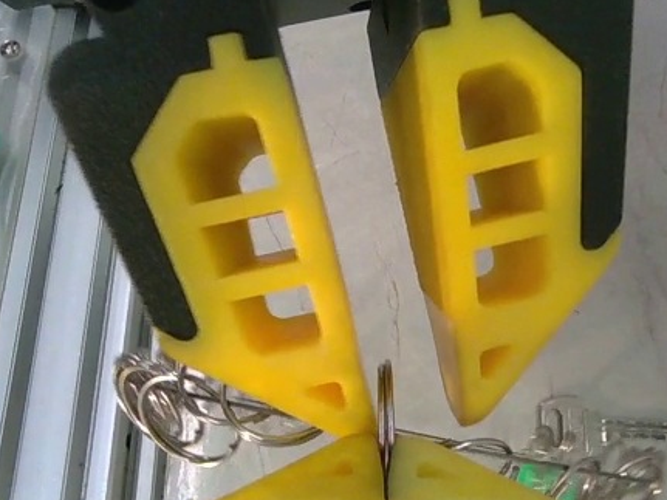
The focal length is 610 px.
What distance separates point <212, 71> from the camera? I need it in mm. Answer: 71
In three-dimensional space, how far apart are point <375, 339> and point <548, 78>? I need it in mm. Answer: 192
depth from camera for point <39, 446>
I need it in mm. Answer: 256
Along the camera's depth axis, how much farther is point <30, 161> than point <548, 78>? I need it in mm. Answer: 223
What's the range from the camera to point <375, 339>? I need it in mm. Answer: 255
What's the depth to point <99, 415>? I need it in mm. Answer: 257
